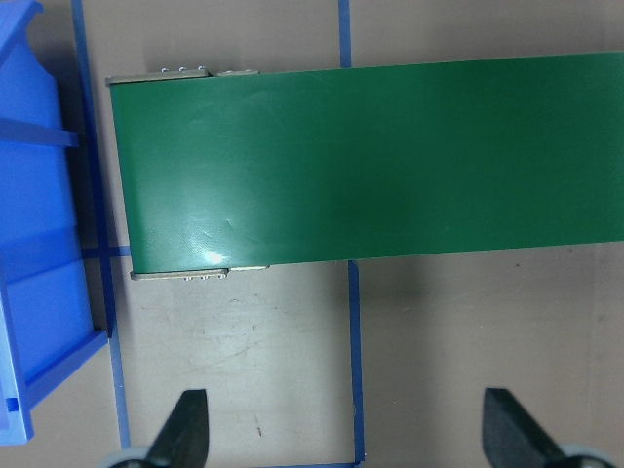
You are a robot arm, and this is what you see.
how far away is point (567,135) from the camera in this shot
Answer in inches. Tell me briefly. It's about 14.1 inches away.
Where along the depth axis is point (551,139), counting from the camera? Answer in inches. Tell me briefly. Close to 14.1 inches.
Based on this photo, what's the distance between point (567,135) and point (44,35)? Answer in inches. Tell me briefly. About 18.1 inches, straight-line.
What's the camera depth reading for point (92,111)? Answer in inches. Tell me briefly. Maybe 16.4 inches.
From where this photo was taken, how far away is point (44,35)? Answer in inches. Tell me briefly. Roughly 16.0 inches from the viewpoint.
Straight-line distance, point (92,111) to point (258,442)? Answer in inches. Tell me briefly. That's roughly 14.2 inches.
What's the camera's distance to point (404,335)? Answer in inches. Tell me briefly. Close to 17.7 inches.
